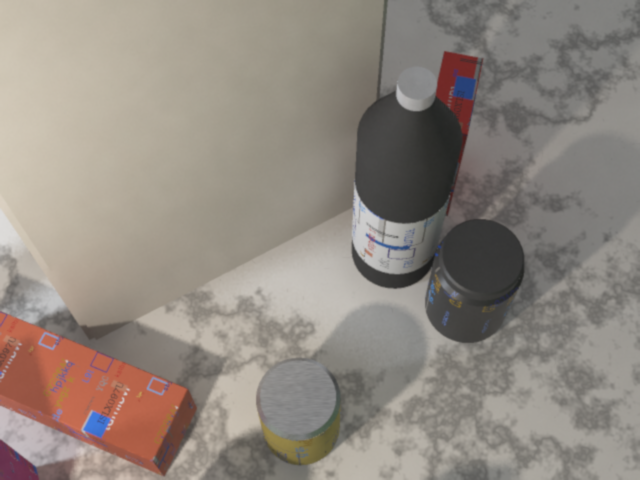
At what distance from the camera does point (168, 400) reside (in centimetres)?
90.0

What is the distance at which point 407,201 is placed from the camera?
0.838 m

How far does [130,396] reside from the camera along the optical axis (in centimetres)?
90.2

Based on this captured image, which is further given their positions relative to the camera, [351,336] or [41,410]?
[351,336]

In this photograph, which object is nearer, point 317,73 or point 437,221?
point 317,73

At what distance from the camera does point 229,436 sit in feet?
3.136

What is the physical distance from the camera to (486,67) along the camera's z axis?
1.131 metres

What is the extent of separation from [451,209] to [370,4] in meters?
0.352

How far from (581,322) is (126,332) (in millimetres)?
460

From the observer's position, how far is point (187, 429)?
95.9 cm

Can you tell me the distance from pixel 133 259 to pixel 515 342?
38.7 cm

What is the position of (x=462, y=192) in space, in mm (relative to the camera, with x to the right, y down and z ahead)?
(153, -51, 1064)

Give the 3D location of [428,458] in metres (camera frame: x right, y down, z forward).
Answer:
(0.104, 0.209, 0.946)

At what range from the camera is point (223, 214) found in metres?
0.914

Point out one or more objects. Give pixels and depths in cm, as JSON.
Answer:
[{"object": "jar", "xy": [474, 280], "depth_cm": 88.3}]

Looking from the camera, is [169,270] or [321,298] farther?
[321,298]

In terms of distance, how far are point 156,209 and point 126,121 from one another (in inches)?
5.57

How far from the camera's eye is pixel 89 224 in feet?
2.642
